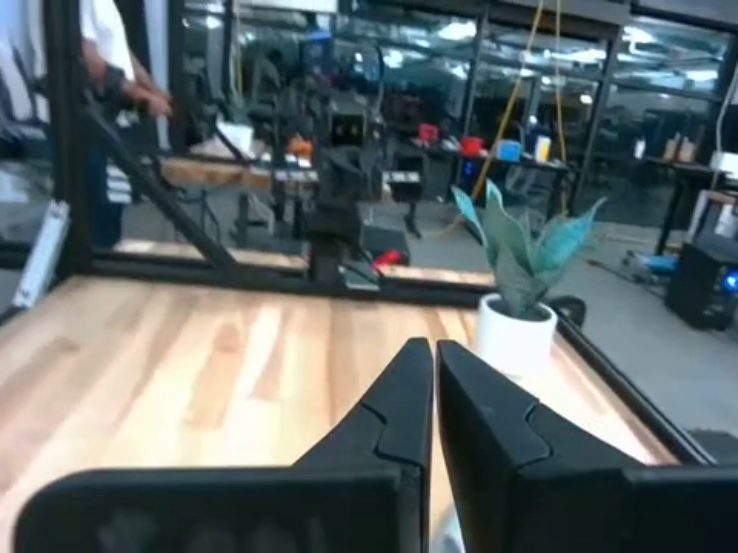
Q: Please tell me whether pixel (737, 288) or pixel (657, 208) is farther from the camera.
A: It would be pixel (657, 208).
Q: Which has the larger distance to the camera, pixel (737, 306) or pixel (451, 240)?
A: Pixel (451, 240) lies farther out.
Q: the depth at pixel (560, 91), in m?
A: That's 4.77 meters.
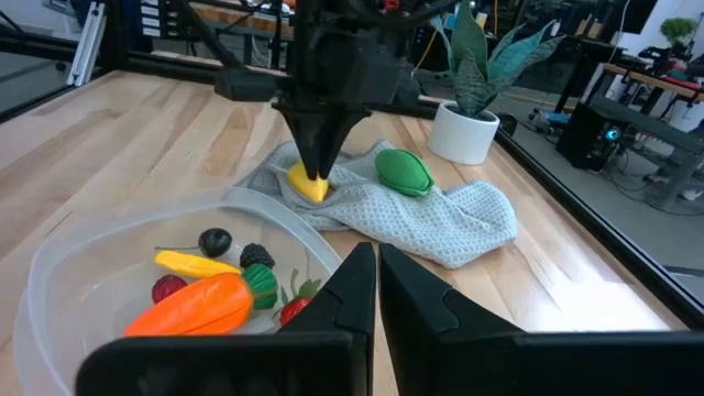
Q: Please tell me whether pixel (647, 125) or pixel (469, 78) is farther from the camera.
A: It would be pixel (647, 125).
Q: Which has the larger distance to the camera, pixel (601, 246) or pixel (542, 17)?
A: Pixel (542, 17) lies farther out.
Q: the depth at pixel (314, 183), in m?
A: That's 0.37 meters.
